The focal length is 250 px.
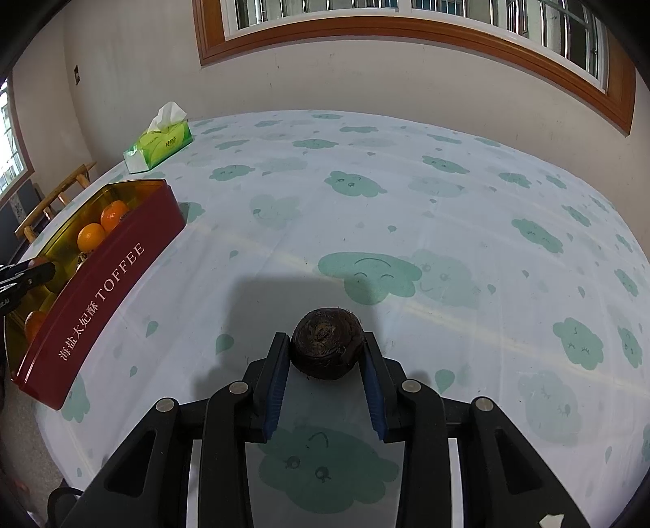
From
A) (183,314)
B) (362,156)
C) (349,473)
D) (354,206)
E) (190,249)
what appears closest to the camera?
(349,473)

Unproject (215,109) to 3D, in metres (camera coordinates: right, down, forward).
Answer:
(-0.449, -0.695, 0.803)

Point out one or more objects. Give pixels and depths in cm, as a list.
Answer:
- green plastic-wrapped tissue pack (161, 144): 36.1 cm

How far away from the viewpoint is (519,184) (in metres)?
0.26

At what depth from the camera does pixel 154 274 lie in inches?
7.01

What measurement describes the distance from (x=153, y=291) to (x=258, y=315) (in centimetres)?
9.8

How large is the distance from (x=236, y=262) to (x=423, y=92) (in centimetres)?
68.9

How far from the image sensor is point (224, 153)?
347 mm

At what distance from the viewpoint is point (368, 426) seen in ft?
0.34

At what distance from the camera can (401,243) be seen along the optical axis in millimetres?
183

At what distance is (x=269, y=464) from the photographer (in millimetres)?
92

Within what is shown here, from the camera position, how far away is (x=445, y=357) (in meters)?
0.12

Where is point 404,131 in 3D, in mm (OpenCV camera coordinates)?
(142, -255, 372)

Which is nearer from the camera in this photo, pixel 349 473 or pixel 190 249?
pixel 349 473

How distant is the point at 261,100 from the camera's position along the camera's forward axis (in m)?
0.72

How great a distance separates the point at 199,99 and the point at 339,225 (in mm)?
1086

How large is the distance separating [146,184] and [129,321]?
0.481ft

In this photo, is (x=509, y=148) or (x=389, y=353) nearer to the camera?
(x=389, y=353)
